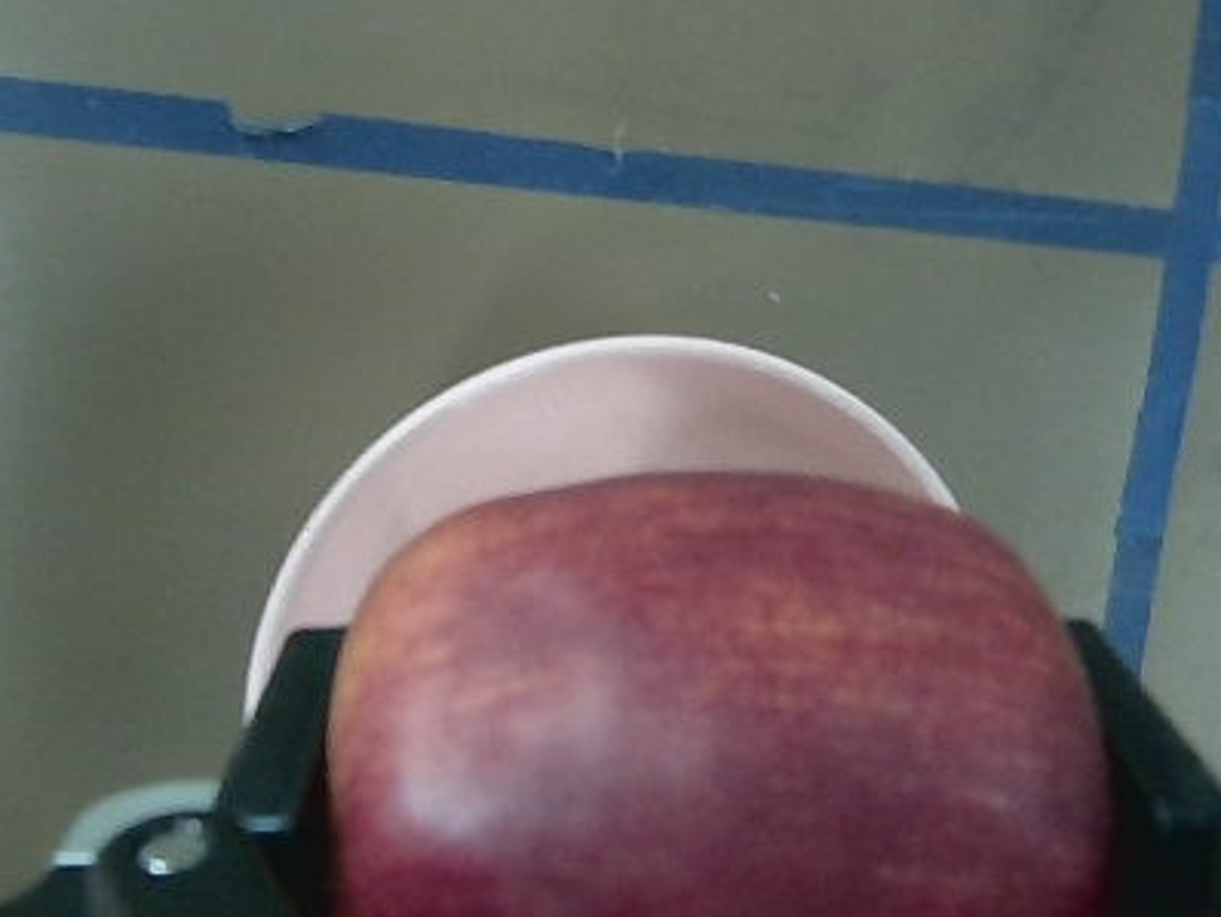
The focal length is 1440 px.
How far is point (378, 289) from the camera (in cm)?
26.2
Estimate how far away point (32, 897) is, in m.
0.101
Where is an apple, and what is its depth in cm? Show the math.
Pixel: (719, 783)
Opposite edges: (329, 782), (1105, 782)
Size in the image = 1105 − 329 = 776 px
Actual size ≈ 6.6 cm
Distance from the camera = focal length × actual size ÷ size in the image = 1440 × 6.6 ÷ 776 = 12.2 cm
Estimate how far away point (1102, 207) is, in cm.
27.9
